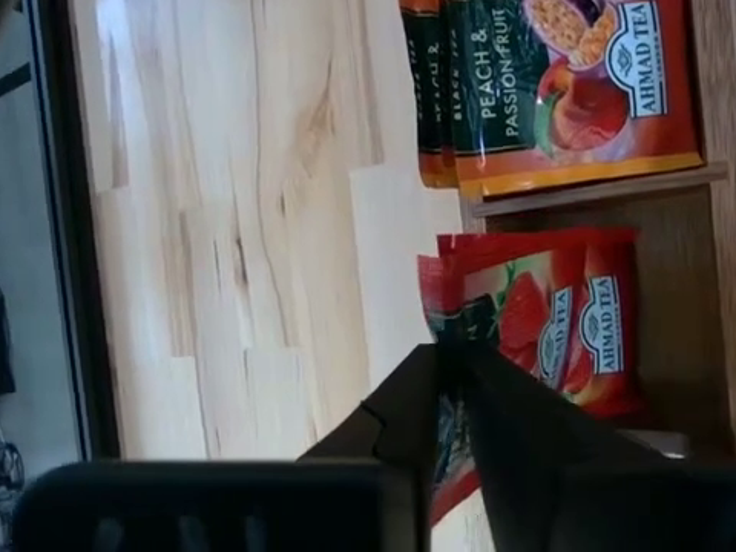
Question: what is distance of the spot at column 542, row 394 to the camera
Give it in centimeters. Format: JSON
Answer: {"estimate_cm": 7.6}

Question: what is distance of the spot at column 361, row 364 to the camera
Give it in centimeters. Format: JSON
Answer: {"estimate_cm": 24.8}

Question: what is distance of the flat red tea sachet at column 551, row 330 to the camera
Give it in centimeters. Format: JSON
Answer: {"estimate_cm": 14.0}

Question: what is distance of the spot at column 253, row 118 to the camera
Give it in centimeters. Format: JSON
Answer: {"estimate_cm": 27.7}

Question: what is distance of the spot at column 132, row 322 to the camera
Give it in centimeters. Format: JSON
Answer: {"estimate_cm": 35.2}

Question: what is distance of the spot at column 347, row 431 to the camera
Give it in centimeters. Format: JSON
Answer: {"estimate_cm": 6.7}

